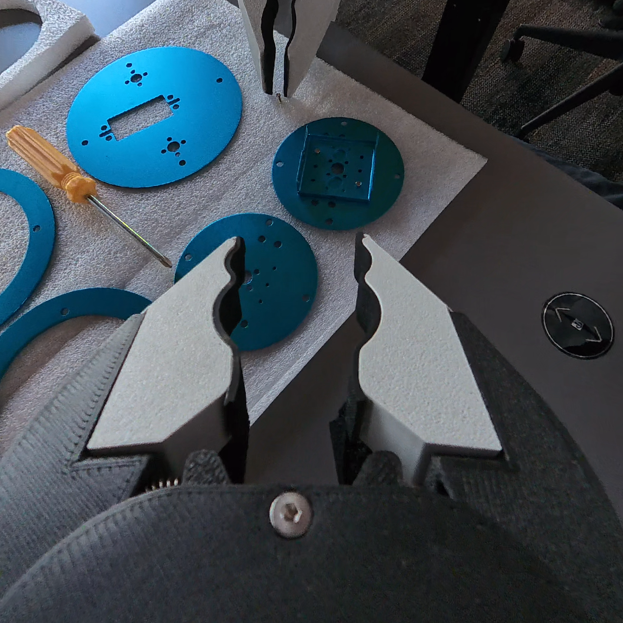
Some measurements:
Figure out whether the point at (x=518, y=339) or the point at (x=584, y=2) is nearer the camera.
The point at (x=518, y=339)

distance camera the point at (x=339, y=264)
Approx. 7.7 inches

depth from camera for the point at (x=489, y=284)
Approx. 7.6 inches

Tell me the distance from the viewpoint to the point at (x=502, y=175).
Approx. 8.2 inches

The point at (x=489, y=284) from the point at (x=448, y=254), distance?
Approx. 1.1 inches

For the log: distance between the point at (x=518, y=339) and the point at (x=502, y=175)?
Approx. 3.9 inches

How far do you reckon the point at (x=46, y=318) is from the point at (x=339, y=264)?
Approx. 6.4 inches

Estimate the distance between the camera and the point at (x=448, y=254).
Approx. 7.8 inches

